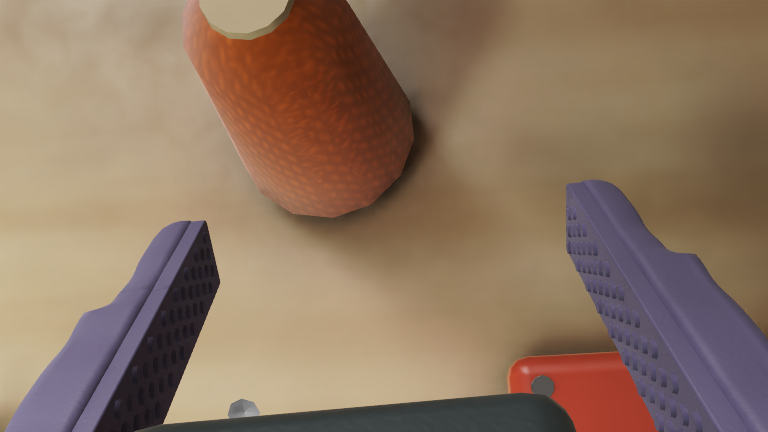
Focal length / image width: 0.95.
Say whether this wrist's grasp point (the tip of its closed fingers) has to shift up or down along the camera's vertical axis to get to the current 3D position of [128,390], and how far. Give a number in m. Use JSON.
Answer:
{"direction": "down", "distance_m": 0.023}

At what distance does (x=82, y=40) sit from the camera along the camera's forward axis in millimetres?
370

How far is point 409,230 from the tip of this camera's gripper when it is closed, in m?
0.160

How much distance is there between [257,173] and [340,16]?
0.092m

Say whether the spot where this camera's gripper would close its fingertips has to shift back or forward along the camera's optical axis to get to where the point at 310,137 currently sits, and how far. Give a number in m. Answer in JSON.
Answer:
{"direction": "forward", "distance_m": 0.083}

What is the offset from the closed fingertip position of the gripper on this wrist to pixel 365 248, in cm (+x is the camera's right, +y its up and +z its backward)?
(-0.9, -1.0, -16.0)

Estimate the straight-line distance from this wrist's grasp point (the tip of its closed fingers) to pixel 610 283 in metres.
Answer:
0.054

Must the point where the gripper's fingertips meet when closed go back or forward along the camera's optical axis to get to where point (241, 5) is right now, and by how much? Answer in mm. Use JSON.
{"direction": "forward", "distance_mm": 42}

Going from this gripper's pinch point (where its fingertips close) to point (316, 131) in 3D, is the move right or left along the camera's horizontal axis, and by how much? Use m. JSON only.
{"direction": "left", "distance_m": 0.024}

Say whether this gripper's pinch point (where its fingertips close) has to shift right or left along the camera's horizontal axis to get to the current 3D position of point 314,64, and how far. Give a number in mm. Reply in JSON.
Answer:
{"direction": "left", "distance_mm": 22}

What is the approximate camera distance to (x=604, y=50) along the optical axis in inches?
13.25

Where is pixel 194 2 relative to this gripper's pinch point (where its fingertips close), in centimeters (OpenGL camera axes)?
(-5.8, 6.9, -5.2)

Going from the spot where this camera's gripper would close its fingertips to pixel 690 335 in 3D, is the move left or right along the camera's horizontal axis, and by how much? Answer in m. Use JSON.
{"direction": "right", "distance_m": 0.043}

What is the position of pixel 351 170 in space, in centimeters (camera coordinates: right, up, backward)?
(-1.3, 1.8, -28.3)

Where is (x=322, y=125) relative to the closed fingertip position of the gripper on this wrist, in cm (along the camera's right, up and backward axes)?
(-2.2, 3.5, -7.8)

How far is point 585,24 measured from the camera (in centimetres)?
34.0

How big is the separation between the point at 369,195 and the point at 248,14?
0.117 meters

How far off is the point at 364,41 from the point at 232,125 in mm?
54

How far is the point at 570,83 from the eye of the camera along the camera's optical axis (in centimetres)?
33.5

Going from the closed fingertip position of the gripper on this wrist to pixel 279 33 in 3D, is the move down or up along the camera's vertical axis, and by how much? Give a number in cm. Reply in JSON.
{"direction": "up", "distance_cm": 5.7}
